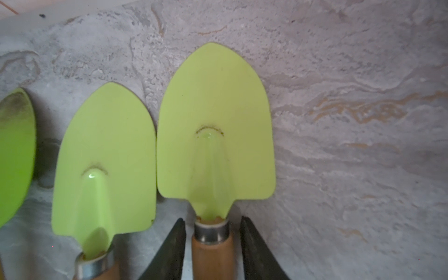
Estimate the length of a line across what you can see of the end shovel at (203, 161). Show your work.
True size ≈ 7.0 cm
Opposite edges: (157, 163), (273, 159)
Size in pixels = √((273 − 157)² + (163 − 159)²) = 116 px
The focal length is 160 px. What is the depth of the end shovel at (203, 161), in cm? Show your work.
Depth = focal length × true size / size in pixels = 160 × 7.0 / 116 = 9.7 cm
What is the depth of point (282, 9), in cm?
10.3
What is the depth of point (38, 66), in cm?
12.5
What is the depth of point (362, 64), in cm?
9.4
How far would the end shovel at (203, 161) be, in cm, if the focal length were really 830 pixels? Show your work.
Depth = focal length × true size / size in pixels = 830 × 7.0 / 116 = 50.1 cm
